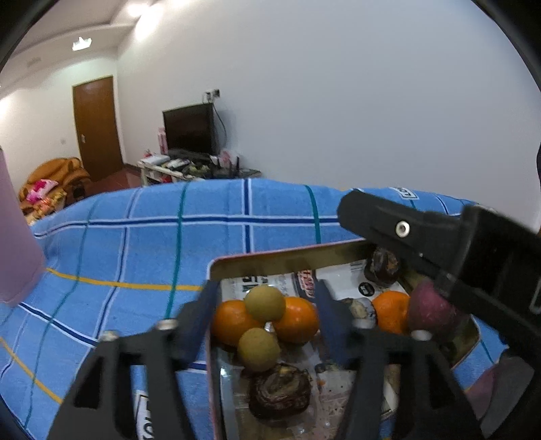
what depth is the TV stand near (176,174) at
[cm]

152.8

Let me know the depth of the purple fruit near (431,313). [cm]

10.0

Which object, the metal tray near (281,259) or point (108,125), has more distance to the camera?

point (108,125)

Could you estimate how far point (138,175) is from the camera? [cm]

300.4

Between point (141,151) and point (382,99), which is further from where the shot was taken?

point (141,151)

